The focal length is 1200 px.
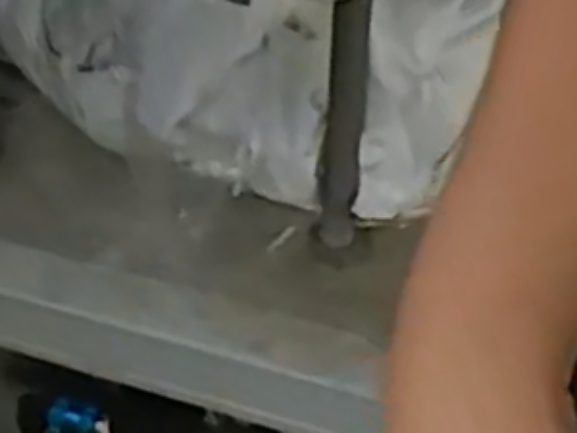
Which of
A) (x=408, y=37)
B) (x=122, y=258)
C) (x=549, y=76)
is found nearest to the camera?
(x=549, y=76)

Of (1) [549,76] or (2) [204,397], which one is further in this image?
(2) [204,397]

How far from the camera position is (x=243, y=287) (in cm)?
70.0

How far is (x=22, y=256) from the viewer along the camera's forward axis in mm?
728

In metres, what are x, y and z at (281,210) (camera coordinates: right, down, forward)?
(-0.004, -0.004, 0.753)

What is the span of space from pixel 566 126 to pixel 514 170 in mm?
16

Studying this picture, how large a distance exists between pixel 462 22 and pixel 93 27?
21.5 centimetres

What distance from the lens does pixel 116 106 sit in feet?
2.405

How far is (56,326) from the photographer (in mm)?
715

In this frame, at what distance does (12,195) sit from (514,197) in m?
0.525

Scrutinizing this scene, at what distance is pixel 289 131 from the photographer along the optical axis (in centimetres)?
66.8

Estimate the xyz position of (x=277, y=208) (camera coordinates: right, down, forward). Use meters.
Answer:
(-0.007, -0.005, 0.752)

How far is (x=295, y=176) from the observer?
68.3cm

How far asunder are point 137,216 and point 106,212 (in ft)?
0.068

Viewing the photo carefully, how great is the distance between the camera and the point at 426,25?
679mm

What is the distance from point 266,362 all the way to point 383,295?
0.292ft

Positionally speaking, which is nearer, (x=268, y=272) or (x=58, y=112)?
(x=268, y=272)

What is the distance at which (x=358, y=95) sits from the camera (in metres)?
0.651

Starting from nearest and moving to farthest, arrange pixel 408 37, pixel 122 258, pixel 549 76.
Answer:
1. pixel 549 76
2. pixel 408 37
3. pixel 122 258

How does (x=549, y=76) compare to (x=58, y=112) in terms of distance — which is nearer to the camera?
(x=549, y=76)

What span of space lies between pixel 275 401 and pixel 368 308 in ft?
0.251

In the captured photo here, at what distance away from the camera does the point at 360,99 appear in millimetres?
652

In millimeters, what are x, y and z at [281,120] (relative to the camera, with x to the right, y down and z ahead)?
(-4, -54, 666)
